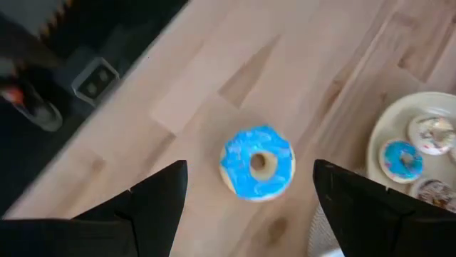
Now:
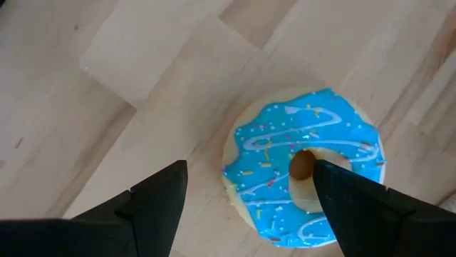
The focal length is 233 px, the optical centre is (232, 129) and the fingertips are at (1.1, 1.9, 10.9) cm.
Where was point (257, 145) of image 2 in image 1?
[235, 150]
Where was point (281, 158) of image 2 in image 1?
[246, 155]
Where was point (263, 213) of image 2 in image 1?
[237, 180]
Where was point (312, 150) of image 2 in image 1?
[260, 153]
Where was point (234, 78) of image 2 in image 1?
[224, 121]
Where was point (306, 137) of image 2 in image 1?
[255, 146]
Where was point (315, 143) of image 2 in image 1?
[260, 149]
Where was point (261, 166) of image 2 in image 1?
[236, 159]
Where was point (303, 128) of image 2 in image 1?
[255, 142]
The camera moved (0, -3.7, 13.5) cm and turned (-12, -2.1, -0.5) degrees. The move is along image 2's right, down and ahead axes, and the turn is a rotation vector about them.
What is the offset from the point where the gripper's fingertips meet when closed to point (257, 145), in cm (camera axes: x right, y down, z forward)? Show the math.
In image 1: (235, 150)
Lens distortion: small
Corrected for the turn = (235, 150) rotated by (12, 2.1, 0.5) degrees = (244, 101)
Shift in y = 101 - 145 = -44 px
Pixels from centre = 101 - 129 = -28 px
Depth = (focal length * move down - pixels from centre * move ahead) / shift = (233 * (-3.7) - (-28) * 13.5) / (-44) = (-862.1 - (-378)) / (-44) = -484.1 / (-44) = 11.0 cm
Right of the camera = (x - centre x) * depth / focal length = (257 - 232) * 11.0 / 233 = 1.2 cm
Down from the camera = (y - centre y) * depth / focal length = (145 - 129) * 11.0 / 233 = 0.8 cm
From the fingertips = (right, down, depth) - fingertips = (1.2, 0.8, 11.0) - (1.1, 1.9, 10.9) = (0.1, -1.1, 0.1) cm
Is that point where the fingertips would close? maybe
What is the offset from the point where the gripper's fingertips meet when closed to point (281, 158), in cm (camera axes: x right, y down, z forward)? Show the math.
In image 1: (246, 155)
Lens distortion: small
Corrected for the turn = (246, 155) rotated by (12, 2.1, 0.5) degrees = (255, 106)
Shift in y = 106 - 158 = -52 px
Pixels from centre = 106 - 129 = -23 px
Depth = (focal length * move down - pixels from centre * move ahead) / shift = (233 * (-3.7) - (-23) * 13.5) / (-52) = (-862.1 - (-310.5)) / (-52) = -551.6 / (-52) = 10.6 cm
Right of the camera = (x - centre x) * depth / focal length = (281 - 232) * 10.6 / 233 = 2.2 cm
Down from the camera = (y - centre y) * depth / focal length = (158 - 129) * 10.6 / 233 = 1.3 cm
From the fingertips = (right, down, depth) - fingertips = (2.2, 1.3, 10.6) - (1.1, 1.9, 10.9) = (1.1, -0.6, -0.3) cm
Is that point where the fingertips would close? yes
